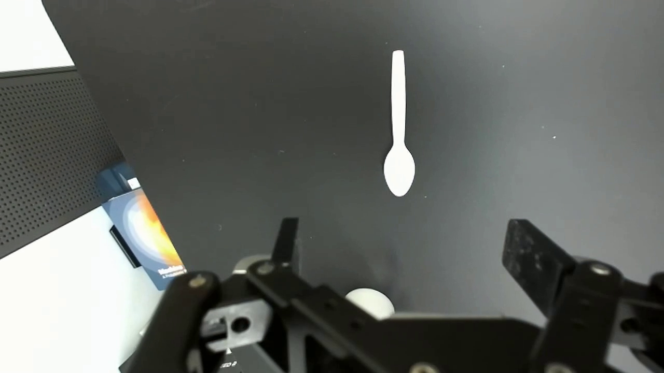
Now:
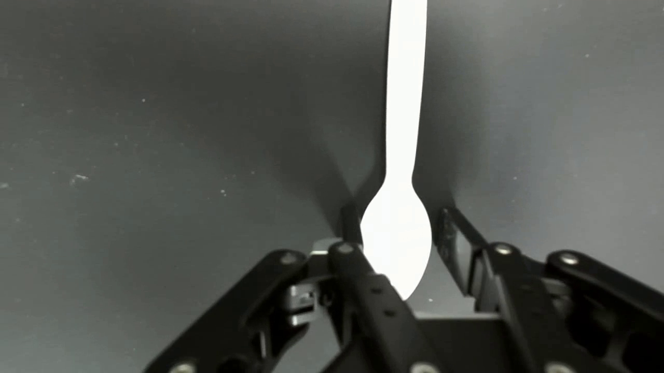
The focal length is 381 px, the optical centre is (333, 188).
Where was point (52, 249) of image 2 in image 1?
[269, 182]
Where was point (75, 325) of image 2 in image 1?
[277, 214]
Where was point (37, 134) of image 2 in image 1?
[266, 136]
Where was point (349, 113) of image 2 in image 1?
[382, 118]
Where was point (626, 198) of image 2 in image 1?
[507, 144]
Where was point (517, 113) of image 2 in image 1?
[450, 112]
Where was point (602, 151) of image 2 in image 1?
[491, 124]
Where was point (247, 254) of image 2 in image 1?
[345, 179]
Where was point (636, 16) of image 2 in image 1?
[492, 70]
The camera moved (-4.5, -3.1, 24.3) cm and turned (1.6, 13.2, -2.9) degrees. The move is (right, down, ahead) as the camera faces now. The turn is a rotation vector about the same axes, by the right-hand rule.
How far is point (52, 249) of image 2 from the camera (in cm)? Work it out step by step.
Match in image 1: (269, 182)
Lens distortion: small
With the camera's turn undone = (269, 182) rotated by (-1.6, -13.2, 2.9) degrees = (174, 187)
Parallax in x = 174 - 52 = 122 px
Pixels from centre = 174 - 333 = -159 px
Depth = (focal length * move right - pixels from centre * move ahead) / parallax = (381 * (-4.5) - (-159) * 24.3) / 122 = (-1714.5 - (-3863.7)) / 122 = 2149.2 / 122 = 17.6 cm
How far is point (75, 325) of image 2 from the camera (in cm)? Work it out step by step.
Match in image 1: (277, 214)
Lens distortion: small
With the camera's turn undone = (277, 214) rotated by (-1.6, -13.2, 2.9) degrees = (181, 221)
Parallax in x = 181 - 75 = 106 px
Pixels from centre = 181 - 333 = -152 px
Depth = (focal length * move right - pixels from centre * move ahead) / parallax = (381 * (-4.5) - (-152) * 24.3) / 106 = (-1714.5 - (-3693.6)) / 106 = 1979.1 / 106 = 18.7 cm
